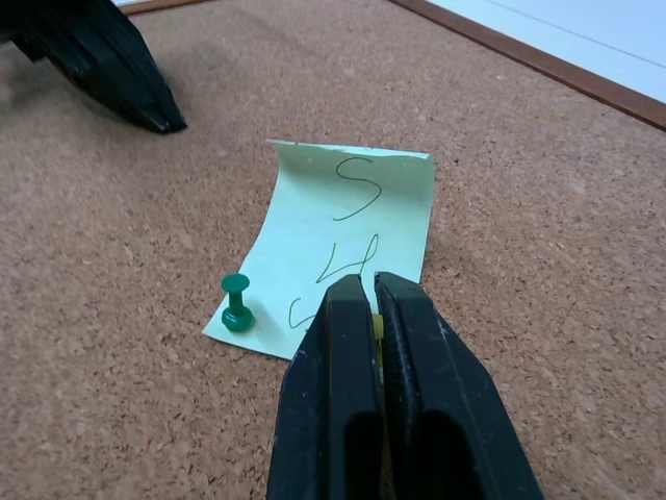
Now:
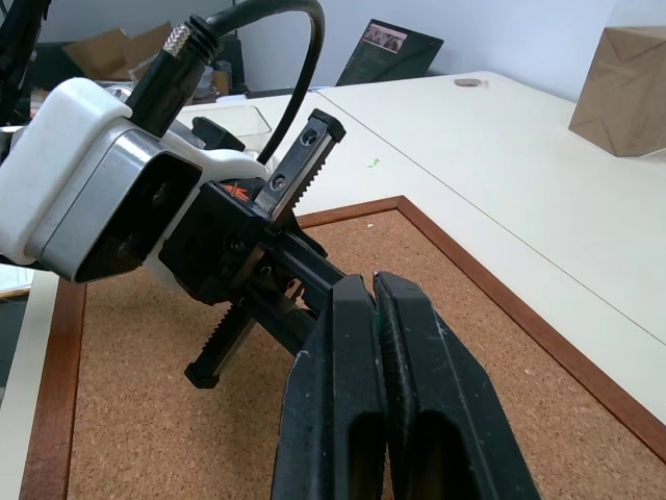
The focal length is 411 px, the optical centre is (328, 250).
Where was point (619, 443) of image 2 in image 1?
[602, 117]
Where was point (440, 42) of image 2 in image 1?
out of view
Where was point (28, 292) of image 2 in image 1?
out of view
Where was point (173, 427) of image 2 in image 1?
[75, 154]
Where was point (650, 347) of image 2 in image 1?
[628, 61]
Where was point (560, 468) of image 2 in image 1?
[540, 139]
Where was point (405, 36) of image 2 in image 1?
out of view
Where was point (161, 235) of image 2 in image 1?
out of view
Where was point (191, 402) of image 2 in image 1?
[98, 133]
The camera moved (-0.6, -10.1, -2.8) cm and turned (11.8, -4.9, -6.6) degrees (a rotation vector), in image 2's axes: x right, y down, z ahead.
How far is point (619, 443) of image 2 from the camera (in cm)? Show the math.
In image 1: (602, 117)
Lens distortion: small
Without the rotation = (602, 117) rotated by (-11.8, 4.9, 6.6) degrees = (653, 235)
Parallax in y = 235 - 443 = -208 px
Pixels from centre = 235 - 250 = -15 px
Depth = (focal length · move down - pixels from centre · move ahead) / parallax = (411 · (-10.1) - (-15) · (-2.8)) / (-208) = (-4151.1 - 42) / (-208) = -4193.1 / (-208) = 20.2 cm
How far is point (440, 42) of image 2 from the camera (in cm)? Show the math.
In image 1: out of view, so can't triangulate
Depth ≈ 88.4 cm
